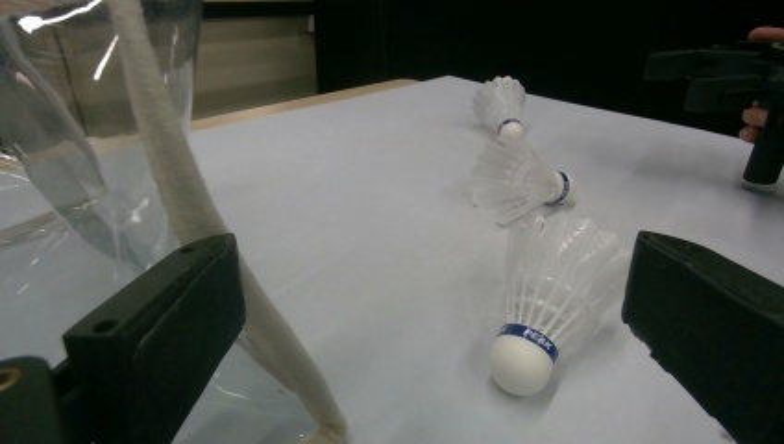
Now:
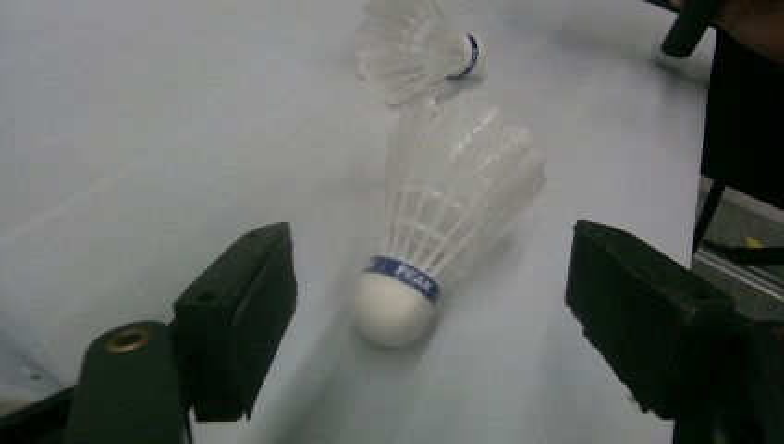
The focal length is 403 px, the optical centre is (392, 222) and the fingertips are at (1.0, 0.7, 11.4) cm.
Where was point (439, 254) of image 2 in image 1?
[555, 322]
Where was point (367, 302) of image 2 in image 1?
[501, 356]
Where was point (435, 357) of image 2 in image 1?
[558, 411]
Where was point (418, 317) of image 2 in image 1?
[542, 369]
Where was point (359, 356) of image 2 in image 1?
[495, 402]
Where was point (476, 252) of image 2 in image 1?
[584, 329]
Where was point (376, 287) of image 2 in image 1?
[508, 344]
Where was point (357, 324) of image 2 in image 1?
[493, 375]
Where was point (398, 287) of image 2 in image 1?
[525, 344]
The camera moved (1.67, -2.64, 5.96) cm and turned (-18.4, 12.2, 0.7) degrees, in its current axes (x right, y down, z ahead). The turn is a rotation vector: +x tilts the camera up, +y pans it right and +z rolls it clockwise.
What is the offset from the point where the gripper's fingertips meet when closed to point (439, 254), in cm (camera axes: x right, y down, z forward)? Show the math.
Same point in image 1: (555, 322)
Lens distortion: small
Without the rotation = (555, 322) rotated by (18.4, -12.2, -0.7) degrees = (459, 187)
Shift in y = 187 - 254 = -67 px
Pixels from centre = 187 - 222 = -35 px
Depth = (focal length · move down - pixels from centre · move ahead) / shift = (403 · (-2.64) - (-35) · 5.96) / (-67) = (-1063.92 - (-208.6)) / (-67) = -855.32 / (-67) = 12.8 cm
Right of the camera = (x - centre x) · depth / focal length = (439 - 392) · 12.8 / 403 = 1.5 cm
Down from the camera = (y - centre y) · depth / focal length = (254 - 222) · 12.8 / 403 = 1.0 cm
Offset = (right, down, depth) - fingertips = (1.5, 1.0, 12.8) - (1.0, 0.7, 11.4) = (0.5, 0.3, 1.4) cm
Would the fingertips close on that exact spot? maybe
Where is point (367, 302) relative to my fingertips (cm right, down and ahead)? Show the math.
Same point in image 1: (501, 356)
Lens distortion: small
Without the rotation = (501, 356) rotated by (18.4, -12.2, -0.7) degrees = (410, 219)
Shift in y = 219 - 302 = -83 px
Pixels from centre = 219 - 222 = -3 px
Depth = (focal length · move down - pixels from centre · move ahead) / shift = (403 · (-2.64) - (-3) · 5.96) / (-83) = (-1063.92 - (-17.88)) / (-83) = -1046.04 / (-83) = 12.6 cm
Right of the camera = (x - centre x) · depth / focal length = (367 - 392) · 12.6 / 403 = -0.8 cm
Down from the camera = (y - centre y) · depth / focal length = (302 - 222) · 12.6 / 403 = 2.5 cm
Offset = (right, down, depth) - fingertips = (-0.8, 2.5, 12.6) - (1.0, 0.7, 11.4) = (-1.8, 1.8, 1.2) cm
Would the fingertips close on that exact spot? no
